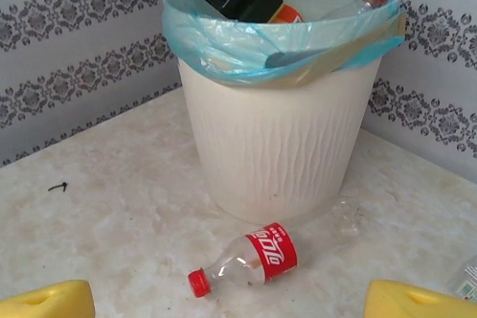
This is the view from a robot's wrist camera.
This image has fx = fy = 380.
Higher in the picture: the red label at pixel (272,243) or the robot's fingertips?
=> The red label at pixel (272,243).
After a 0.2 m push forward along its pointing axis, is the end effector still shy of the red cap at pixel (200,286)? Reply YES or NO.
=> YES.
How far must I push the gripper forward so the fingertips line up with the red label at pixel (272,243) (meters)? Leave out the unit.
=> 0.287
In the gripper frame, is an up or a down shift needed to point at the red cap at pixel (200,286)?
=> down
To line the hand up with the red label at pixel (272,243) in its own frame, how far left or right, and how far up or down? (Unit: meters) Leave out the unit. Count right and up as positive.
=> [0.054, -0.214]
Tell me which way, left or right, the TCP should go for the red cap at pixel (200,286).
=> left
